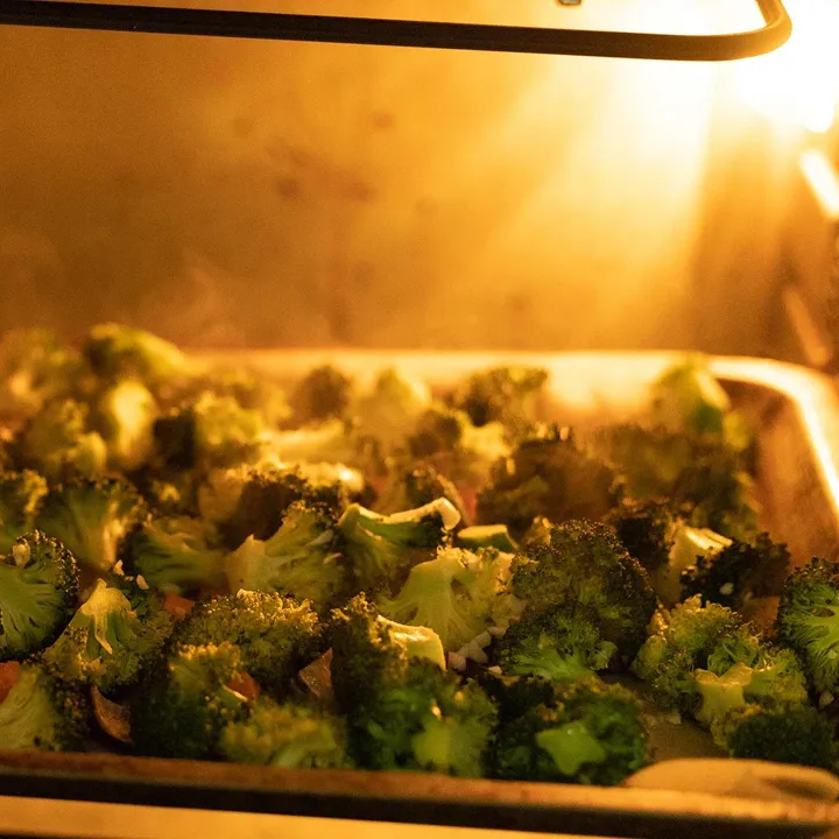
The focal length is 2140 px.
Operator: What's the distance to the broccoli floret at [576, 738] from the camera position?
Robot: It's about 604 millimeters away.
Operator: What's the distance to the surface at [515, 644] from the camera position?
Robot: It's about 663 millimeters away.
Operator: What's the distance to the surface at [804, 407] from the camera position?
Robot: It's about 833 millimeters away.
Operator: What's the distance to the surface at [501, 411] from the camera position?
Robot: It's about 844 millimeters away.
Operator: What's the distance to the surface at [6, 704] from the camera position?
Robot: It's about 624 millimeters away.
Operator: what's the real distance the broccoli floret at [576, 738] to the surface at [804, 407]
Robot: 279 millimeters or so.
